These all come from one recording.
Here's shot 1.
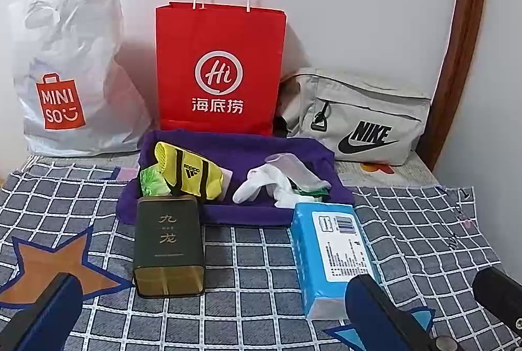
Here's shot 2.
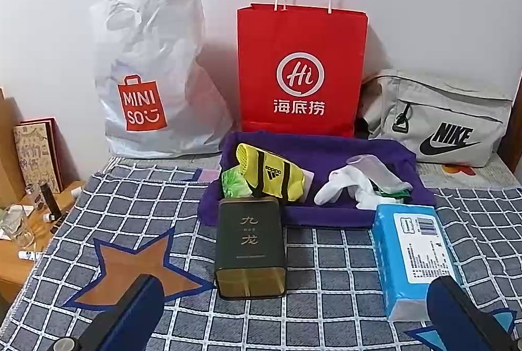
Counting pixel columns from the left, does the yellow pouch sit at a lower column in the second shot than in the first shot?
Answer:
no
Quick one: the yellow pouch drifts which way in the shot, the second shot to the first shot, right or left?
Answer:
left
